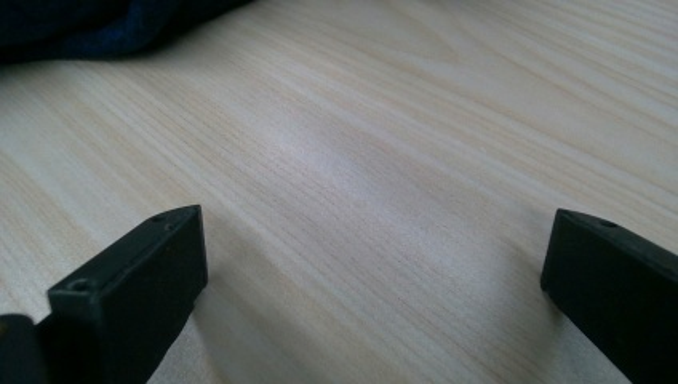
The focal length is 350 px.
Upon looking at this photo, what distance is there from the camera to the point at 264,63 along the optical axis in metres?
0.14

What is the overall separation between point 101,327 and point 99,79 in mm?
123

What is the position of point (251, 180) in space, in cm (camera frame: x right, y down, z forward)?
(-2.9, -0.4, 11.5)

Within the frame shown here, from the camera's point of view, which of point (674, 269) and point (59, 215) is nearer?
point (674, 269)

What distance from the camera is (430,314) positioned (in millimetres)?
97

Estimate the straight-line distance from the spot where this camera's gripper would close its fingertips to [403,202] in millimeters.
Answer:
12

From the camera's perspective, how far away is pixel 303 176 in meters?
0.12

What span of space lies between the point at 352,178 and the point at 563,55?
0.336 ft

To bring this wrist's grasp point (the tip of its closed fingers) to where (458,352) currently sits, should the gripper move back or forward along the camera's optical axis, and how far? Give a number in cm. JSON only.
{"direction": "back", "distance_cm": 2.0}

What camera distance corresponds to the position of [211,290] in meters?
0.10

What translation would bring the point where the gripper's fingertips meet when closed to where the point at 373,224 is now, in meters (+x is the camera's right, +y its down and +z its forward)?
(0.002, 0.004, -0.004)

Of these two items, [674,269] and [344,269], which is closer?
[674,269]

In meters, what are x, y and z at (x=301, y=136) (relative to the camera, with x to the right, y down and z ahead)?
(-0.013, -0.019, 0.122)

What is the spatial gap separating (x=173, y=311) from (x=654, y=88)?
0.576 ft

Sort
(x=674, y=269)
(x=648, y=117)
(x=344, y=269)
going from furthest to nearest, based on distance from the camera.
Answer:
(x=648, y=117) > (x=344, y=269) > (x=674, y=269)

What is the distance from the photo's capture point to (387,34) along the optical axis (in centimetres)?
14.4

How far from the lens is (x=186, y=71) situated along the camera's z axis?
0.14 m

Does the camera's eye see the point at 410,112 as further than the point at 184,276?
Yes

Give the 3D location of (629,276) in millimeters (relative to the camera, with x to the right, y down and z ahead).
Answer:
(52, 15, 62)

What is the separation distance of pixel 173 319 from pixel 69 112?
0.349 ft

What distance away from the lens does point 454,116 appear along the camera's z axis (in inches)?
4.96

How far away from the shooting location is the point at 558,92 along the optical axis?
13.0cm

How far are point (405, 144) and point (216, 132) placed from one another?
0.07 m

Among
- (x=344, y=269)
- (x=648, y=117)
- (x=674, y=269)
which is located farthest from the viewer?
(x=648, y=117)

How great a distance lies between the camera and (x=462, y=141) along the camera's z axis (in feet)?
0.40

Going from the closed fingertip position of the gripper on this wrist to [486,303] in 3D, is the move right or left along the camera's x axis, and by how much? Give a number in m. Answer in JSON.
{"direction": "right", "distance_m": 0.033}

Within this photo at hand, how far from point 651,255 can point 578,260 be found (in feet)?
0.04
